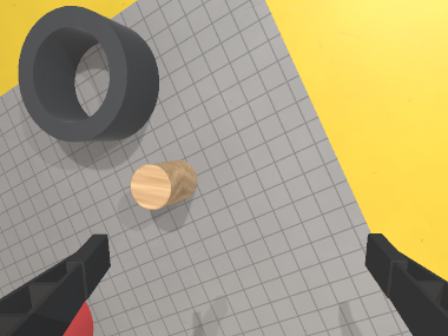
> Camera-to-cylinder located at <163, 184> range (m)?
~0.282m
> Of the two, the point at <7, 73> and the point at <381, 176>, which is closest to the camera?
The point at <381, 176>
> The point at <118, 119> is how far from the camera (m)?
~0.301m
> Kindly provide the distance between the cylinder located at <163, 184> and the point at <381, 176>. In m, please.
~0.167m
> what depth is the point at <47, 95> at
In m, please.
~0.330m
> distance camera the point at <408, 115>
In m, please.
~0.264m
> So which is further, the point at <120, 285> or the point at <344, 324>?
The point at <120, 285>
